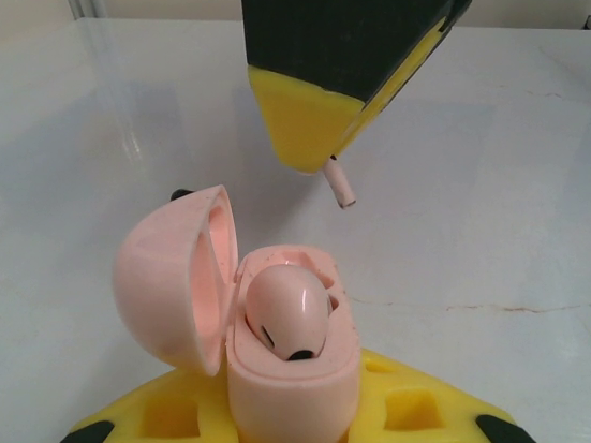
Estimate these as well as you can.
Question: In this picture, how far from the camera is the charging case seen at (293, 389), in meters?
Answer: approx. 0.055 meters

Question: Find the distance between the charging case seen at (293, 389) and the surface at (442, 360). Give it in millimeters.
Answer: approx. 125 millimeters

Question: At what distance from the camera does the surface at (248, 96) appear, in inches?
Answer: approx. 14.6 inches

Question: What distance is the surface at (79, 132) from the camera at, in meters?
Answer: approx. 0.333 meters

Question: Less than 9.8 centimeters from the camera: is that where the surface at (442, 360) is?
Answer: nope

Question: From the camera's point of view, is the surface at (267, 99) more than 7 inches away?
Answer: nope

